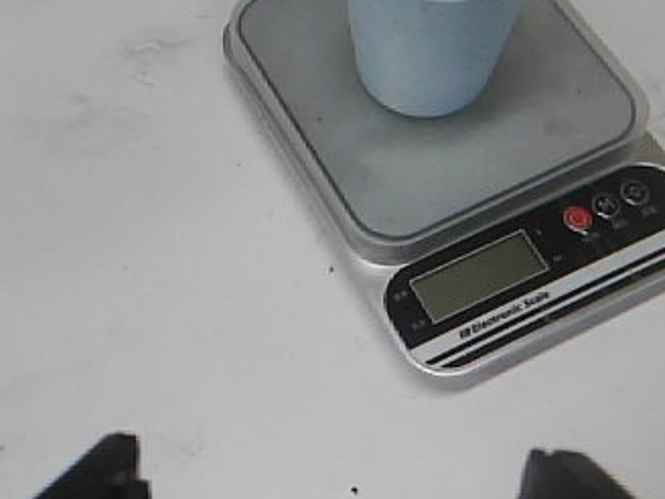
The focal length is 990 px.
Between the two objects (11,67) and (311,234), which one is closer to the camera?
(311,234)

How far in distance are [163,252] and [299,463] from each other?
0.111 metres

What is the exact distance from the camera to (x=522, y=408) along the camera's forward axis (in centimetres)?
39.2

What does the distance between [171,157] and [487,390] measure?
17.6 cm

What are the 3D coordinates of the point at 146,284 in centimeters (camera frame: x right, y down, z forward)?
(-7.8, 1.5, 42.0)

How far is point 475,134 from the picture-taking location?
413 millimetres

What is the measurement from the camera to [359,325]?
0.410 m

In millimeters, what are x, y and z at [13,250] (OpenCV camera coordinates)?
(-136, 1, 429)

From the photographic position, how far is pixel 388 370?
0.400 metres

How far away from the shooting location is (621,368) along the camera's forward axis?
401 mm

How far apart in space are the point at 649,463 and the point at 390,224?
137 millimetres

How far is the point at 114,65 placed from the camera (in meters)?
0.479

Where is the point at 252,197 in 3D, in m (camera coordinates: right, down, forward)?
(-0.035, -0.023, 0.442)

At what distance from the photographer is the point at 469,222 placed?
39.9 cm

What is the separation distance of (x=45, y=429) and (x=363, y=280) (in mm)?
138

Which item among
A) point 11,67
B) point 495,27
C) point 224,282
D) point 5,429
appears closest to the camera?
point 495,27

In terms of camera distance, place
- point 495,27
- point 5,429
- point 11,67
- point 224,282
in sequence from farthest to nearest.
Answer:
1. point 11,67
2. point 224,282
3. point 5,429
4. point 495,27

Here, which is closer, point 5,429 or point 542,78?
point 5,429

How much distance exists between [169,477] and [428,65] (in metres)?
0.185

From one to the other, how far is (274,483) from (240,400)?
0.121 feet

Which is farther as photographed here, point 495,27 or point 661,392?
point 661,392

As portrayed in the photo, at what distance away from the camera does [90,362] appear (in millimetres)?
402

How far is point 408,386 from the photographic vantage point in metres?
0.397
